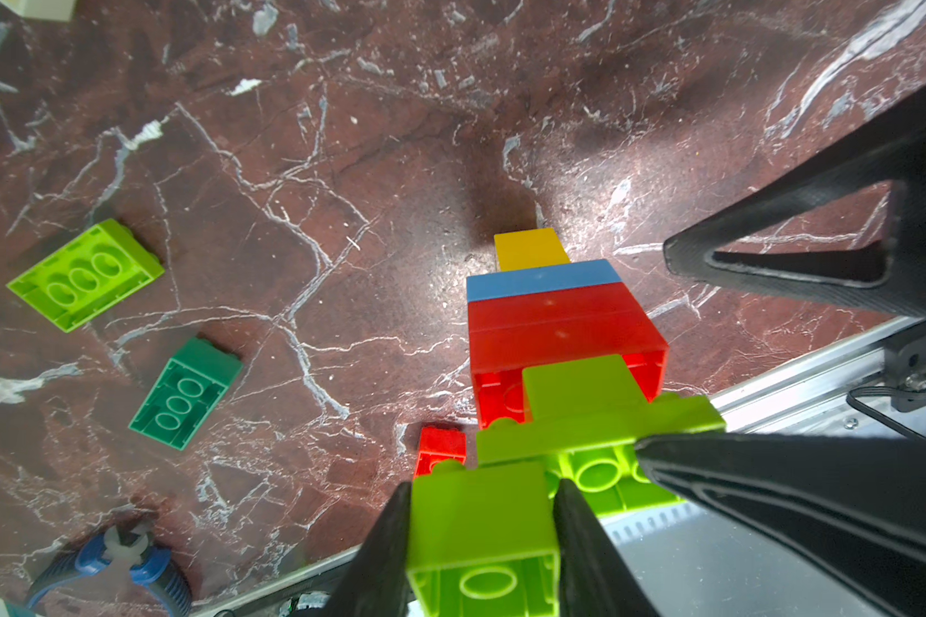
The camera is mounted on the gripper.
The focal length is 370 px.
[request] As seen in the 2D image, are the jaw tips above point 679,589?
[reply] yep
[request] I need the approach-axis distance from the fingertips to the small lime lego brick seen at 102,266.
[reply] about 0.110 m
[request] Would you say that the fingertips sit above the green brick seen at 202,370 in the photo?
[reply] nope
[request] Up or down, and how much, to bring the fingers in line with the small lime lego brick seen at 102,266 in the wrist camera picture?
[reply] 0.011 m up
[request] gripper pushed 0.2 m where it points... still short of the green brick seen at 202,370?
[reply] nope
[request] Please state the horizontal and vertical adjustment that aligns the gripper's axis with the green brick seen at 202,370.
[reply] 0.156 m to the left; 0.045 m down
